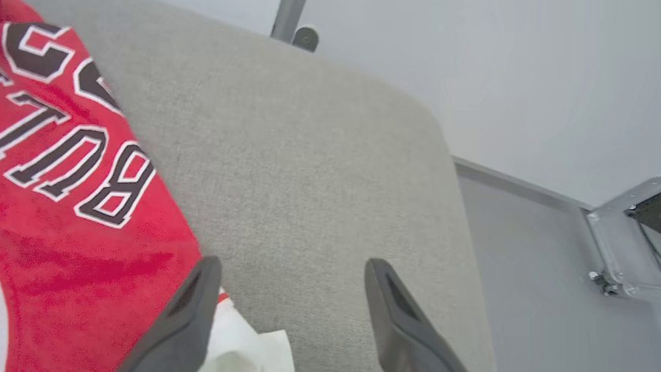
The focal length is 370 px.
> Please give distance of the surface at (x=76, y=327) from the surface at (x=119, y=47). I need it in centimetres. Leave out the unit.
23.7
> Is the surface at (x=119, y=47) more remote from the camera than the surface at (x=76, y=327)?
Yes.
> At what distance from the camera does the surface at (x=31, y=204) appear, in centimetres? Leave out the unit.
16.2
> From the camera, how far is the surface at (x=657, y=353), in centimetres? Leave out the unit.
86.8
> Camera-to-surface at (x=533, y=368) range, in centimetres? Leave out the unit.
72.4
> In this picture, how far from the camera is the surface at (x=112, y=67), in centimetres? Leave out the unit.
27.7
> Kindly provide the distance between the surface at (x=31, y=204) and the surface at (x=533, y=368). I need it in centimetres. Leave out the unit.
84.8
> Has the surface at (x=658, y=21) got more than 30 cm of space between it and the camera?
Yes.
